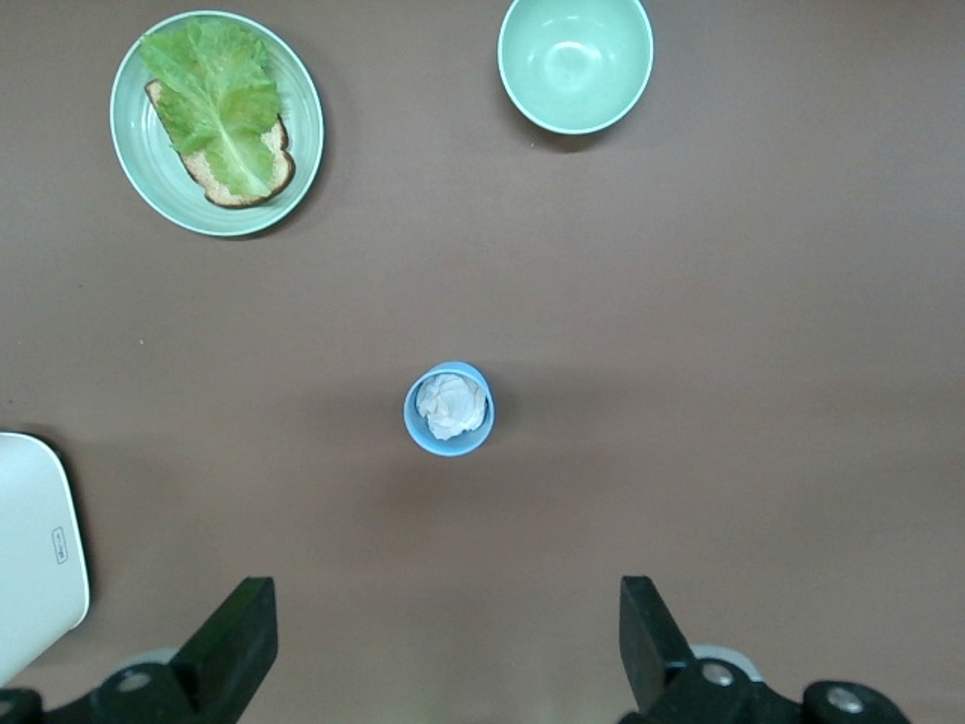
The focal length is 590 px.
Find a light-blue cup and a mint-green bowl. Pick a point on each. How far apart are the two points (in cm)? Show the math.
Light-blue cup: pixel (468, 441), depth ≈ 54.5 cm
Mint-green bowl: pixel (575, 56), depth ≈ 53.7 cm
Difference across the image ≈ 37.0 cm
Depth difference = 54.5 - 53.7 = 0.8 cm
Straight-line distance = √(difference across the image² + depth difference²) = √(37.0² + 0.8²) = 37.0 cm
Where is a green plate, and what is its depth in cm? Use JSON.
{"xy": [153, 166], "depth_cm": 56.2}
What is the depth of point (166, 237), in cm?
58.7
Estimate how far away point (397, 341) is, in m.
0.60
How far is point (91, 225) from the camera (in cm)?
58.6
